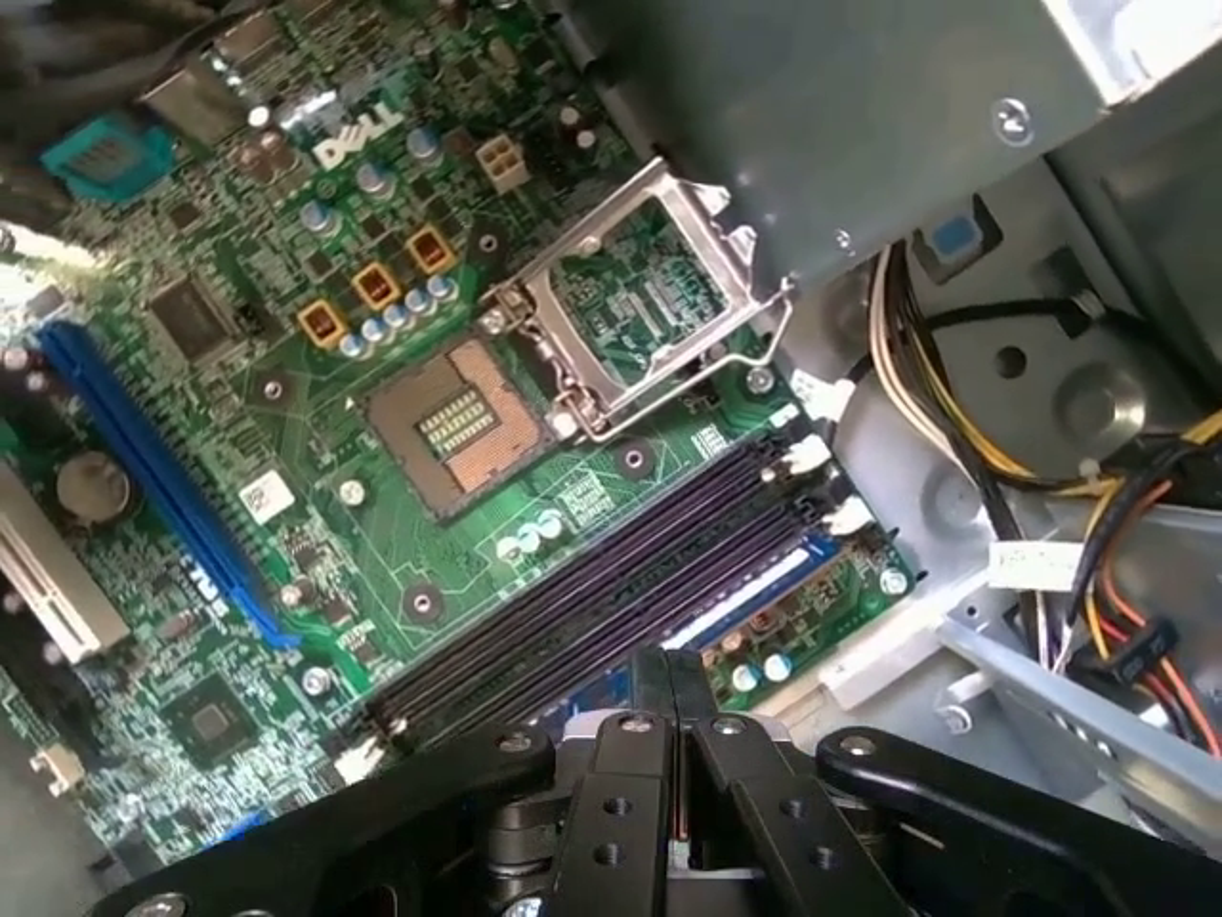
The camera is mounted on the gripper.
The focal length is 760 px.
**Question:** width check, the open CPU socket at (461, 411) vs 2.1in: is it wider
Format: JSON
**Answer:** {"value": false}

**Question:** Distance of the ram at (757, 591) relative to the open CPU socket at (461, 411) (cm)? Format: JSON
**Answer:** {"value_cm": 9.7}

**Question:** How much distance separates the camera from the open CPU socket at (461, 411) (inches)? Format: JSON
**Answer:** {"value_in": 8.6}

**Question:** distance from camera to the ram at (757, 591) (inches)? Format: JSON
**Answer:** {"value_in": 7.7}

